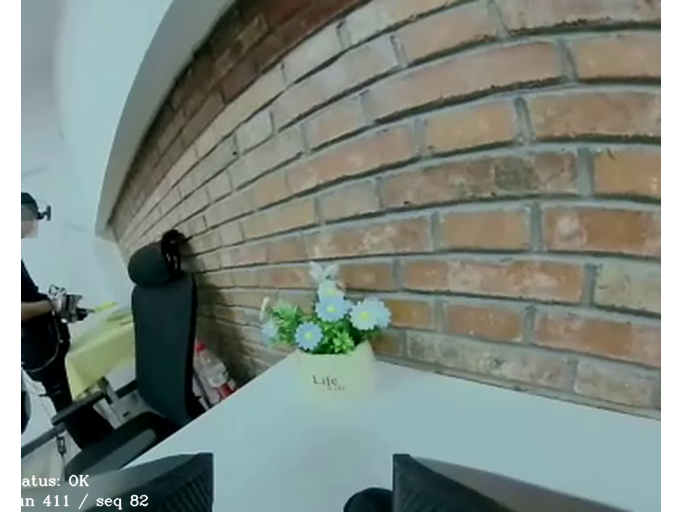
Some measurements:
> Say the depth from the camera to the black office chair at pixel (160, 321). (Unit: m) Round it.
0.76
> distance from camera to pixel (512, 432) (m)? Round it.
0.25
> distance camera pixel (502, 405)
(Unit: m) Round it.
0.30
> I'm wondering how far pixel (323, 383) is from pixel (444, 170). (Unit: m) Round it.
0.33
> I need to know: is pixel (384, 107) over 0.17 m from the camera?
Yes.
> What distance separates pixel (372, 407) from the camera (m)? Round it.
0.34
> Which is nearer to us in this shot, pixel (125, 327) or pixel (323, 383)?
pixel (323, 383)
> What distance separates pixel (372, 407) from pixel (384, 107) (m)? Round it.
0.41
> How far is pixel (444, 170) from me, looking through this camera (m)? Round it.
0.33
